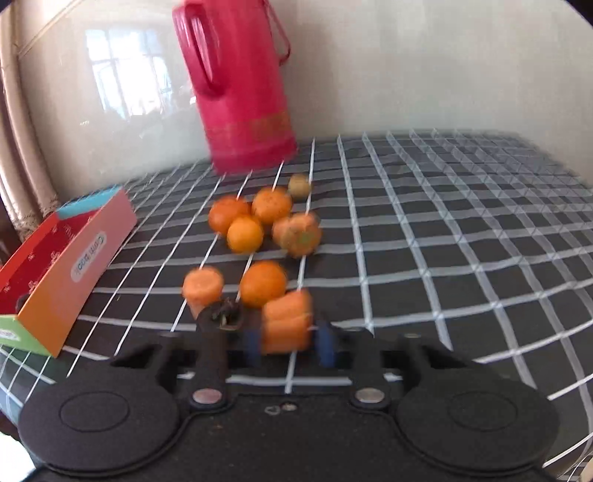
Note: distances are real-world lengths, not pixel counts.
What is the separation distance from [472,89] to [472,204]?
1.204 feet

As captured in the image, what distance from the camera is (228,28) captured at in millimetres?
280

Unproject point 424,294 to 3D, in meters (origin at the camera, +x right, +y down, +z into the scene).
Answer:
(0.092, 0.029, 0.172)

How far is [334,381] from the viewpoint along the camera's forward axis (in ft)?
0.450

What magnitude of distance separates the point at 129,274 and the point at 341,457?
0.917 feet

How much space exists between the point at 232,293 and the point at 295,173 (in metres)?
0.224

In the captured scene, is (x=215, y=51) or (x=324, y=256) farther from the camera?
(x=215, y=51)

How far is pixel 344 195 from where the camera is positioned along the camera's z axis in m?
0.301

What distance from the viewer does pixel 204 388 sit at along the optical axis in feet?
0.191

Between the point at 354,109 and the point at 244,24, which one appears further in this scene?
the point at 354,109

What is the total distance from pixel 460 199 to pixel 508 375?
0.672 feet

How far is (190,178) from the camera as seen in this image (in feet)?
1.493

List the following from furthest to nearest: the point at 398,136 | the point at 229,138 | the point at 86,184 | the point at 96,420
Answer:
the point at 86,184, the point at 398,136, the point at 229,138, the point at 96,420

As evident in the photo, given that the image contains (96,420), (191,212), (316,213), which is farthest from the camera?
(191,212)

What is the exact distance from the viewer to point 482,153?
351 millimetres

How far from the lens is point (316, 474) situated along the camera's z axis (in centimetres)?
3.6

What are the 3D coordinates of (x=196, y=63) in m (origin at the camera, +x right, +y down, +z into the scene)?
(-0.122, -0.247, 0.286)

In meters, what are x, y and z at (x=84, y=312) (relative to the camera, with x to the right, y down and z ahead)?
(-0.207, 0.061, 0.218)

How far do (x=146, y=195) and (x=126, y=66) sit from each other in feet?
1.076

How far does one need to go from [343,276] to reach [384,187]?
15.3 centimetres

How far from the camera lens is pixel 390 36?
370 millimetres

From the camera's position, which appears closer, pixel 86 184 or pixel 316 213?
pixel 316 213

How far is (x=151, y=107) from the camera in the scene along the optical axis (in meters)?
0.488
